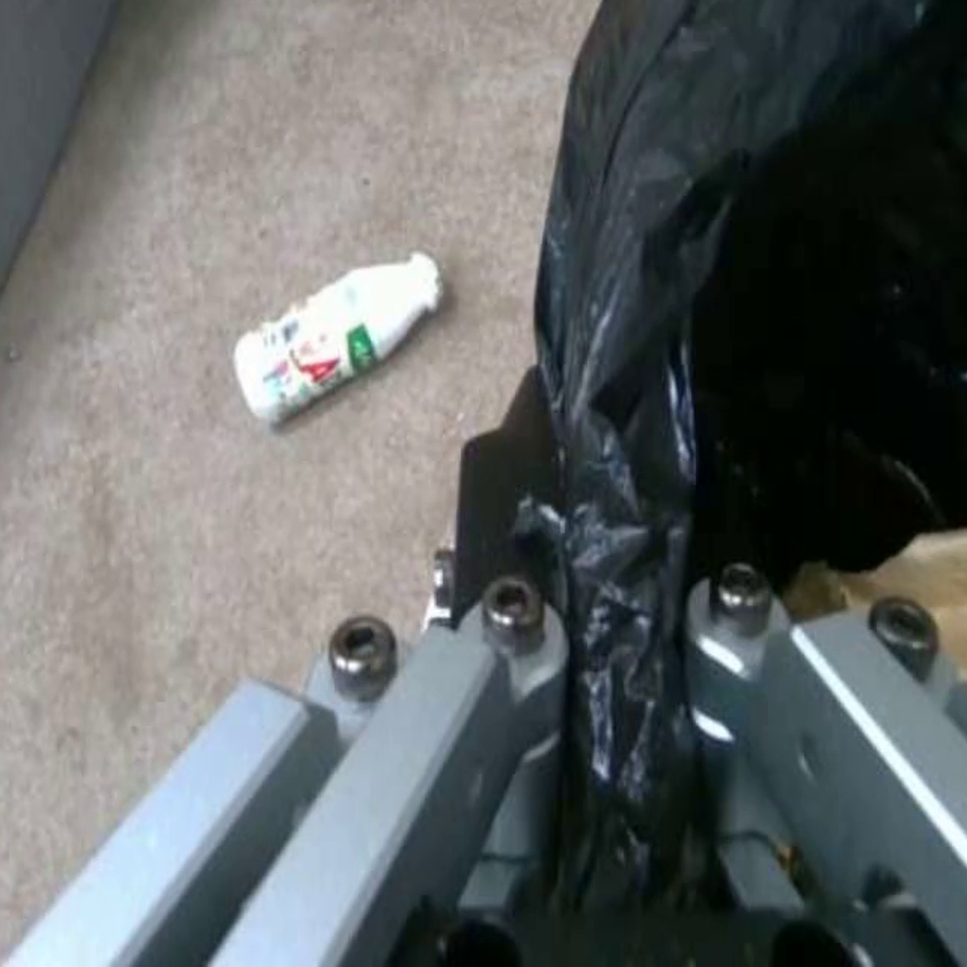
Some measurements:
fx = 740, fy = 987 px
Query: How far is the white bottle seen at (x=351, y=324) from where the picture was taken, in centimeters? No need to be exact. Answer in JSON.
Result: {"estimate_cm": 50}
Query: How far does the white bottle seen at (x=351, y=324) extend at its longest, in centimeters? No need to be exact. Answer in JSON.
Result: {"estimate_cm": 15}
